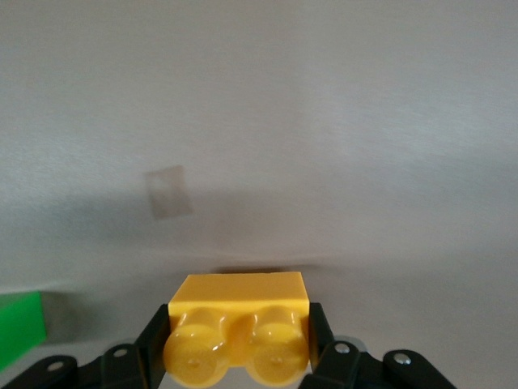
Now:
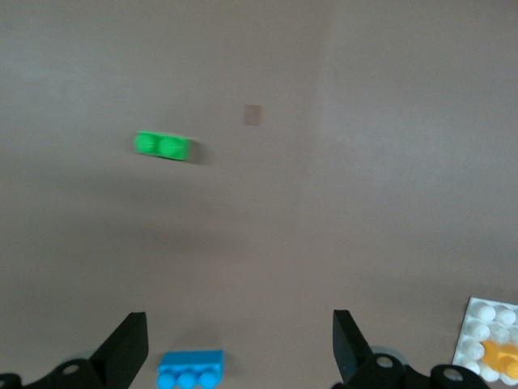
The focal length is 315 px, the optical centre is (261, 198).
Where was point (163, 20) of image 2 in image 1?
out of view
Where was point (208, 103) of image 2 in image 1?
[56, 195]
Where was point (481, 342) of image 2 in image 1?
out of view
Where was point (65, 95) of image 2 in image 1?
out of view
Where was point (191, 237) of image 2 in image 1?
out of view
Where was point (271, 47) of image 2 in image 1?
[166, 20]
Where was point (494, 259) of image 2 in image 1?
out of view
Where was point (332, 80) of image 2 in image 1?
[336, 57]
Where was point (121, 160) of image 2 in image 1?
out of view
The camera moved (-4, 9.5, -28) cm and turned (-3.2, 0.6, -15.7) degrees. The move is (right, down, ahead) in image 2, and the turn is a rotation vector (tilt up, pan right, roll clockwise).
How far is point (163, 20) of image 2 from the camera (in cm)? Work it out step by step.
Same point in image 1: out of view, so can't triangulate
Depth ≈ 44.9 cm
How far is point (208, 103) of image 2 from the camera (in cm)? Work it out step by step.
Same point in image 1: (56, 195)
Lens distortion: small
With the camera's turn undone = (56, 195) rotated by (3.2, -0.6, 15.7) degrees = (61, 121)
Disparity in x = 61 − 208 = -147 px
Pixels from centre = 61 − 261 = -200 px
Depth = (focal length × move right − pixels from centre × move ahead) ÷ disparity = (315 × (-4) − (-200) × (-28)) ÷ (-147) = (-1260 − 5600) ÷ (-147) = -6860 ÷ (-147) = 46.7 cm
